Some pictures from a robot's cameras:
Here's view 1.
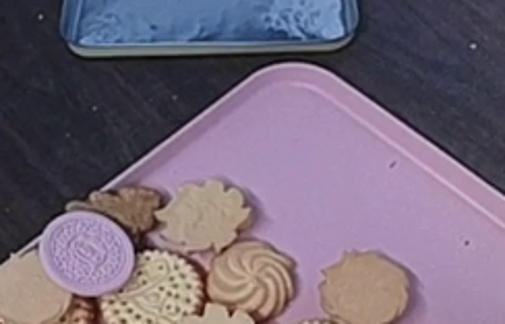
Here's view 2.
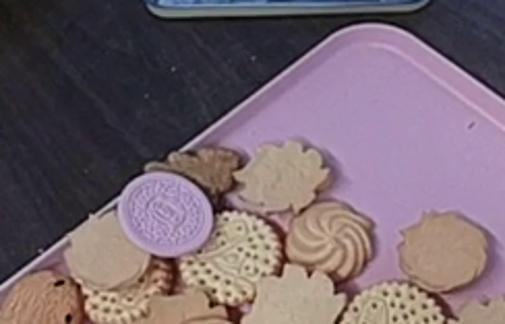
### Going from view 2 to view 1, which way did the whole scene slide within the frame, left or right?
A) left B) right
A)

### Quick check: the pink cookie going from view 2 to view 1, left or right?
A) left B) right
A)

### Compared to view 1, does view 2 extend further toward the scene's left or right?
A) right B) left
B)

